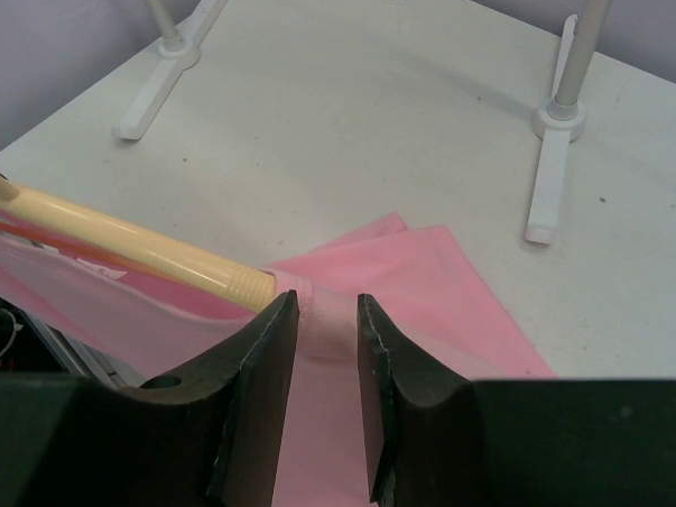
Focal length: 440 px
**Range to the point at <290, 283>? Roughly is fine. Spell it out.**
one hundred fifty-eight millimetres

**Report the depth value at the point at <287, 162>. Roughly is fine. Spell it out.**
five hundred eighty-one millimetres

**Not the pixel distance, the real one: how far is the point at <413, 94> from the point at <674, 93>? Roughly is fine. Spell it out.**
three hundred thirty-two millimetres

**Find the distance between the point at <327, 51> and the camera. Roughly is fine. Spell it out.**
six hundred seventy-one millimetres

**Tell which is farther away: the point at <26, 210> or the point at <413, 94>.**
the point at <413, 94>

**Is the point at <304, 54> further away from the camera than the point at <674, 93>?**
yes

